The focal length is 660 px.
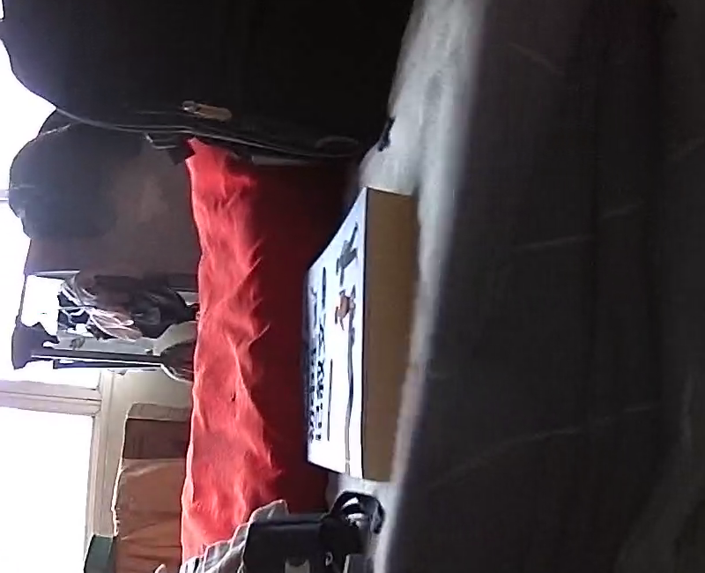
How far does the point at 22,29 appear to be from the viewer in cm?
54.1

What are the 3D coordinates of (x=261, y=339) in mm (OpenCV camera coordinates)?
(-92, 53, 659)

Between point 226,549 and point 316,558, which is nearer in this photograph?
point 316,558

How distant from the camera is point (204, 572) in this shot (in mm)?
540

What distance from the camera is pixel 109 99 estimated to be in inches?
22.13

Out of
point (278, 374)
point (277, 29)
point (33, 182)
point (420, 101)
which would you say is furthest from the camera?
point (33, 182)

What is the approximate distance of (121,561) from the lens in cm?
155.4

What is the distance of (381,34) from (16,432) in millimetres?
2240

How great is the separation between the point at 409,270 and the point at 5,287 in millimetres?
2389

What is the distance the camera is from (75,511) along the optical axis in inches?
84.95

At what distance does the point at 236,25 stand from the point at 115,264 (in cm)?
124.6

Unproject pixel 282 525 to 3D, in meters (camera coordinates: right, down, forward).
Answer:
(-0.053, 0.174, 0.458)

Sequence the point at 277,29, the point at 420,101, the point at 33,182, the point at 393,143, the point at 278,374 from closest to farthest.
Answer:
the point at 420,101
the point at 393,143
the point at 277,29
the point at 278,374
the point at 33,182

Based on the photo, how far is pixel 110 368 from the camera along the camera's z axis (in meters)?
1.964

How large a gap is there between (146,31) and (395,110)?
23.3 centimetres

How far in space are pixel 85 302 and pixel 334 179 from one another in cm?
110.8

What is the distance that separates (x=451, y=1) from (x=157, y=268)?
1.429m

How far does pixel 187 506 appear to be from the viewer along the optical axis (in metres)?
0.895

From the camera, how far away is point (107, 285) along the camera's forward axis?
1.593m

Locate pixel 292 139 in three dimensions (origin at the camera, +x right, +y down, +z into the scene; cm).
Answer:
(-5.3, -13.2, 57.5)

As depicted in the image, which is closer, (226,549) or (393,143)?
(393,143)

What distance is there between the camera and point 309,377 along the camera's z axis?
1.984ft

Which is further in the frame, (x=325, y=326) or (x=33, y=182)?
(x=33, y=182)
